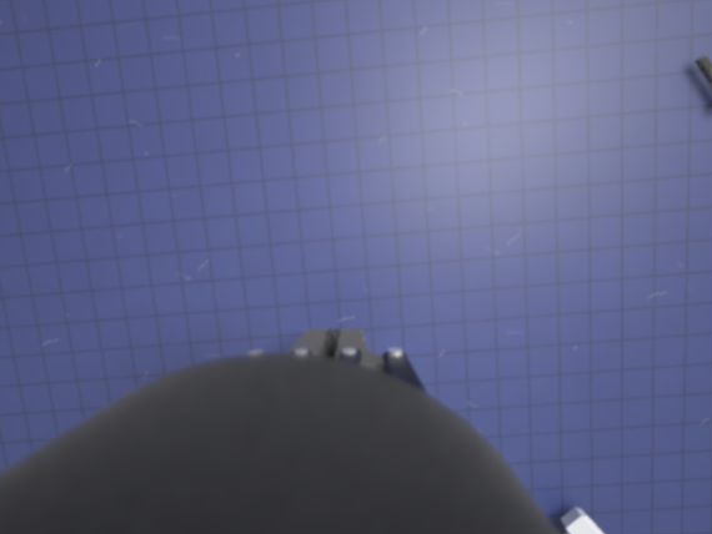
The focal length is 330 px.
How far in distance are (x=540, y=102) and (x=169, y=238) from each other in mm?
213

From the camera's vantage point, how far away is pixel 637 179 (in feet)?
0.594

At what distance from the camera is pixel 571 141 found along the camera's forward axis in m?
0.180

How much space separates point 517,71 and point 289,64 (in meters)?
0.120

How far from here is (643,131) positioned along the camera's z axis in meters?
0.179

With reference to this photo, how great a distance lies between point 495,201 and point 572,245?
0.049m

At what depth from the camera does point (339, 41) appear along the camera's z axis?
0.577 feet

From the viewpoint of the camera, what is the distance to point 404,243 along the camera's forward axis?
183mm

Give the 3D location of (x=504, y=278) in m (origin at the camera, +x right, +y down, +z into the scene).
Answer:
(0.082, 0.007, 0.184)

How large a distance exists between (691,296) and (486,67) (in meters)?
0.168

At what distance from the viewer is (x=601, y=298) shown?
18.5cm

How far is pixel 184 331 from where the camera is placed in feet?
0.609

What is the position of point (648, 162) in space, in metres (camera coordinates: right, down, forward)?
(0.156, -0.055, 0.180)

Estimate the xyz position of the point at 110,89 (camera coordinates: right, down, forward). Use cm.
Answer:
(-13.2, -9.5, 17.7)

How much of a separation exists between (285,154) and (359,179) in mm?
42

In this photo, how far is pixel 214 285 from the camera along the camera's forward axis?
18.4cm

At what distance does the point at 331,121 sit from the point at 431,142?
0.055 meters

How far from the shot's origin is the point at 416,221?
0.597ft
